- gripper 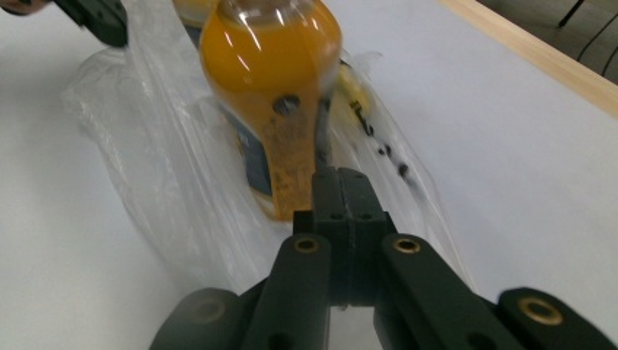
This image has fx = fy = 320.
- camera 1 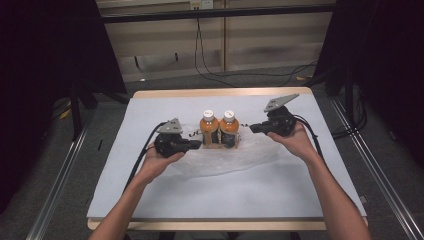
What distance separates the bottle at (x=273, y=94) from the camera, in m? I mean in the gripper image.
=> 0.117 metres.
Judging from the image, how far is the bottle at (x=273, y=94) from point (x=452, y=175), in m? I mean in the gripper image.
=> 0.173 metres.
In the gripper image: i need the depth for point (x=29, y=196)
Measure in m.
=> 0.241 metres.
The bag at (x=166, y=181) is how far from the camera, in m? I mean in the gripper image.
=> 0.241 metres.
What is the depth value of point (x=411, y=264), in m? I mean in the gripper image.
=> 0.064 metres.
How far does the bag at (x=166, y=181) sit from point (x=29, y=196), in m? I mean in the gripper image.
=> 0.106 metres.
